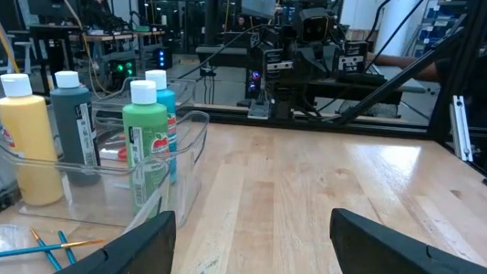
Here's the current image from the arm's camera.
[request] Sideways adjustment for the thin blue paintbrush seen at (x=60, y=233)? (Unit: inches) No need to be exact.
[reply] Left: 8 in.
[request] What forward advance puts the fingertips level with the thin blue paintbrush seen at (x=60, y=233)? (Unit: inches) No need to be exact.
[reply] Approx. 8 in.
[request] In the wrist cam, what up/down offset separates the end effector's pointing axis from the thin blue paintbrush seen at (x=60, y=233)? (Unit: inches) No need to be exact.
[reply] Down: 5 in.
